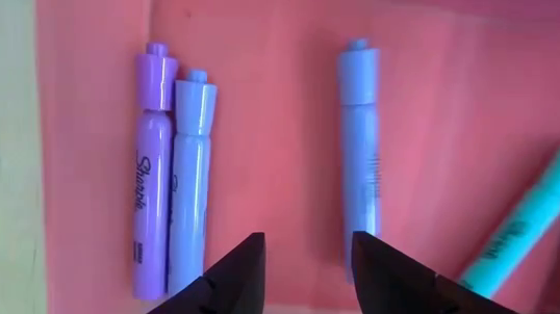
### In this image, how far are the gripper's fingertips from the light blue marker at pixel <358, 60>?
roughly 8.7 centimetres

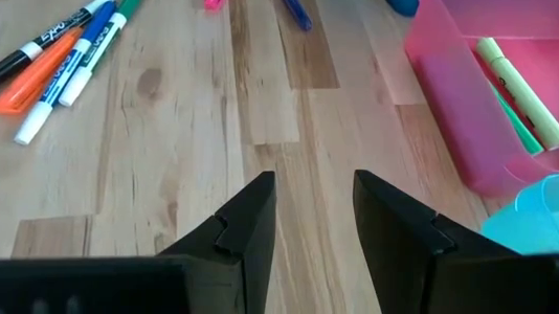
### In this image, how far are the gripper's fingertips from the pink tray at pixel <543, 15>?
roughly 36.9 centimetres

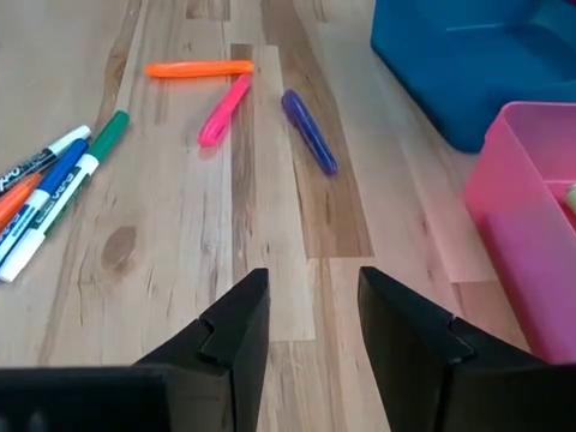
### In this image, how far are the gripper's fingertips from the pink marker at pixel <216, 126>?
roughly 20.1 centimetres

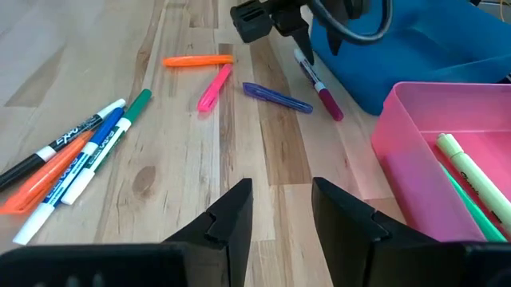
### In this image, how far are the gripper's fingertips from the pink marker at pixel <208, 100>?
roughly 20.0 centimetres

